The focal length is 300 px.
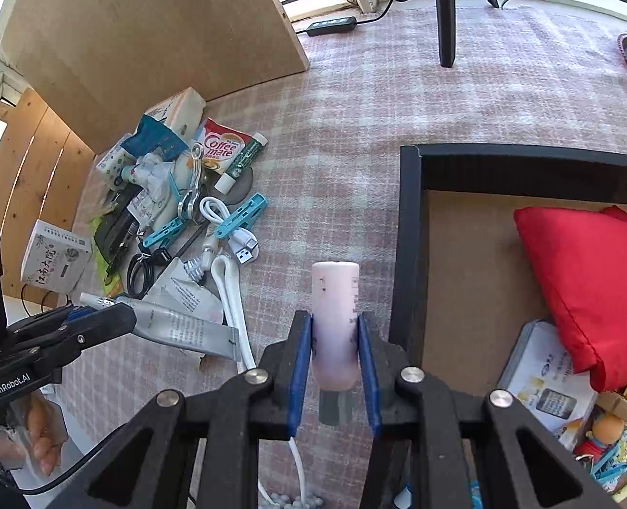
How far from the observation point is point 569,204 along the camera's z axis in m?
0.15

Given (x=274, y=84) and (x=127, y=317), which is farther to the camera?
(x=274, y=84)

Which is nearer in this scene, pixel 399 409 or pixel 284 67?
pixel 399 409

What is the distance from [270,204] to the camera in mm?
264

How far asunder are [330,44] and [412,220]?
273mm

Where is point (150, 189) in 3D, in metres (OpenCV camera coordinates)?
(-0.184, -0.071, 0.292)

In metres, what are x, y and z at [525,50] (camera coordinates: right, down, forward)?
(0.215, -0.210, 0.189)

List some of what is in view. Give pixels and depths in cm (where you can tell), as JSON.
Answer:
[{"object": "gray tube", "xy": [180, 324], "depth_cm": 18.3}, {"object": "black box", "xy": [408, 230], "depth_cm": 15.8}, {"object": "checked cloth", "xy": [333, 124], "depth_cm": 25.5}, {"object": "pink bottle", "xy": [334, 307], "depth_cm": 11.5}, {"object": "red pouch", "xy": [598, 292]}]

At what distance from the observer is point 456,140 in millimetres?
205

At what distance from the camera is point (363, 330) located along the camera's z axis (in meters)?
0.11

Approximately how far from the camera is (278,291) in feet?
0.78

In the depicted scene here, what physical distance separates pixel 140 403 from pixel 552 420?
40.1cm

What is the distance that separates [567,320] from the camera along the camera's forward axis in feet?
0.33

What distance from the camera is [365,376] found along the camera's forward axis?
87 millimetres

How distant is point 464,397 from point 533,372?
3.97 inches

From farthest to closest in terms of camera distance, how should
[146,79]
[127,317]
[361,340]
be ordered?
[146,79]
[127,317]
[361,340]

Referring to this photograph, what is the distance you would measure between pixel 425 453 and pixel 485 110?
25.0cm

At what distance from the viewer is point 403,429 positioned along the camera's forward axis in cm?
6.6
